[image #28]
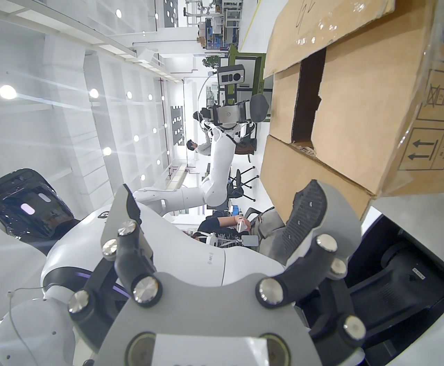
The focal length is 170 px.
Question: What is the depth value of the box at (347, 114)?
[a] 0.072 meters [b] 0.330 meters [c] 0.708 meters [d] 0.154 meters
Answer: d

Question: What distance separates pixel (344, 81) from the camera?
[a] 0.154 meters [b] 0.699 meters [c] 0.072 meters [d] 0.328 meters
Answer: a

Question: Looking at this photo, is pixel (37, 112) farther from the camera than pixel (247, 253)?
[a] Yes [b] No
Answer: a

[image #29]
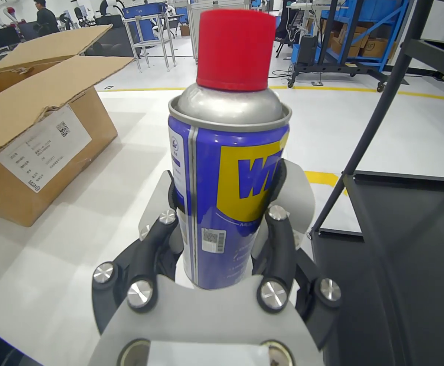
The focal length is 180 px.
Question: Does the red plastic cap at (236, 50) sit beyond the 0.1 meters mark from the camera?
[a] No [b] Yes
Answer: a

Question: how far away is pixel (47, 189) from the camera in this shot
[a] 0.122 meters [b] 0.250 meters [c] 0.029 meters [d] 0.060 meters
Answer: b

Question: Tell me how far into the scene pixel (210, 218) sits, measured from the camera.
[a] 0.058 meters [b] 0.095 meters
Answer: b

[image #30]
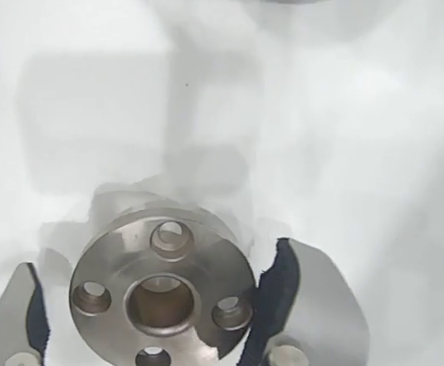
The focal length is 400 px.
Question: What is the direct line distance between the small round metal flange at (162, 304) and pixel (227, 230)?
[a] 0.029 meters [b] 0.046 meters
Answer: a

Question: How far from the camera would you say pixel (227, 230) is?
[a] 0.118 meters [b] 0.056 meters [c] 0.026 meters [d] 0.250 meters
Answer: a

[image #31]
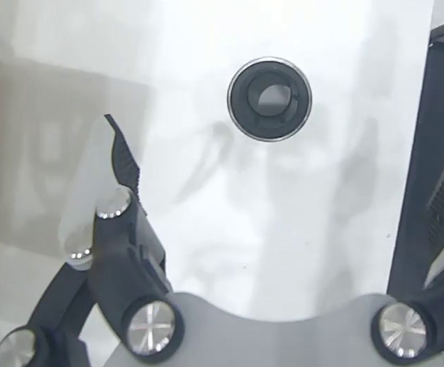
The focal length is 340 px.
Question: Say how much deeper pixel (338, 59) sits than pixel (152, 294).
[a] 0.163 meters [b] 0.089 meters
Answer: a

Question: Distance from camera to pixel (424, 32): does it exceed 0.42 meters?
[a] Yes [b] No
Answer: b

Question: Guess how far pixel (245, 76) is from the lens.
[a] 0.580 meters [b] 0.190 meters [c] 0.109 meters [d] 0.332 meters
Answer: b

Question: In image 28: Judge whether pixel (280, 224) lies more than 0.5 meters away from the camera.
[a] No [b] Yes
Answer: b

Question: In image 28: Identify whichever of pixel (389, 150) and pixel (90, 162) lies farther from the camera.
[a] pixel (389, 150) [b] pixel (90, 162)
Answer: b

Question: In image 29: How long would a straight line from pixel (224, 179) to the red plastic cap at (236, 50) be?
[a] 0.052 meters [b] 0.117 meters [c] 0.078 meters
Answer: a

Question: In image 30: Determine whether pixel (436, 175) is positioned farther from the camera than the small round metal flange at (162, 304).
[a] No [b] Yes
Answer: b

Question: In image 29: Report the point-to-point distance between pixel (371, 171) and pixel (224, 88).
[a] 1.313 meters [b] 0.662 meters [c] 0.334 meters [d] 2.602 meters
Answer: b

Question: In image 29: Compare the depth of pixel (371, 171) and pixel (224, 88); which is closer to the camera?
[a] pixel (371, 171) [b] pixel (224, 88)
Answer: b

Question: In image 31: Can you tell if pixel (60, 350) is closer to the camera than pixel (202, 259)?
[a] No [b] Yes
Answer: b

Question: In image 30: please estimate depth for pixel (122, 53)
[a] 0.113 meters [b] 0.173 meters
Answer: a

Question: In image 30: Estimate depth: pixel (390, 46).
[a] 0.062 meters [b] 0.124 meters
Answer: b

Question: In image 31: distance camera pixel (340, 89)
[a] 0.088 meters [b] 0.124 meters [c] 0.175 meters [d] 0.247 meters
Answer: d

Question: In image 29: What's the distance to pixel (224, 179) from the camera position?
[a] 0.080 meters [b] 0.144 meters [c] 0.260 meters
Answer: a

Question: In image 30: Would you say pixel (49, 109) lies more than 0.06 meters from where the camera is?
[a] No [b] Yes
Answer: b

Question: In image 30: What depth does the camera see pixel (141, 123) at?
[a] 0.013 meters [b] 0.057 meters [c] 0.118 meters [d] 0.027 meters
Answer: c

